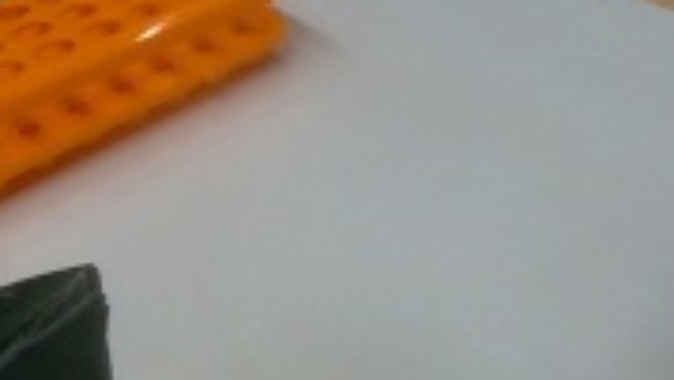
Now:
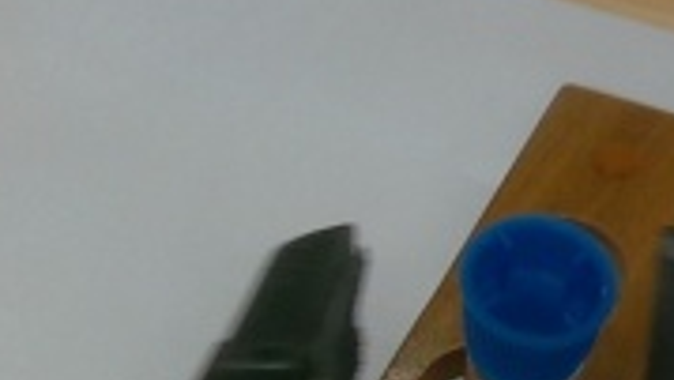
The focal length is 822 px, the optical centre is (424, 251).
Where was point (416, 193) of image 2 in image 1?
out of view
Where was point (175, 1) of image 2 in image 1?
[519, 34]
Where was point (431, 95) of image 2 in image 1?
out of view
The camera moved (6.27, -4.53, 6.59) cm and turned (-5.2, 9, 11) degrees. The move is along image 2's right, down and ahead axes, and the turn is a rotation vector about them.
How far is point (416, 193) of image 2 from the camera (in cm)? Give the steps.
Same point in image 1: out of view, so can't triangulate
Depth ≈ 26.5 cm
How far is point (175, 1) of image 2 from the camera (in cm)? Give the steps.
Same point in image 1: (519, 34)
Lens distortion: small
With the camera's turn undone = (519, 34) rotated by (5.2, -9, -11) degrees = (339, -49)
Disparity in x = 339 - 175 = 164 px
Pixels from centre = 339 - 424 = -85 px
Depth = (focal length × move right - pixels from centre × move ahead) / disparity = (822 × 6.27 - (-85) × 6.59) / 164 = (5153.94 - (-560.15)) / 164 = 5714.09 / 164 = 34.8 cm
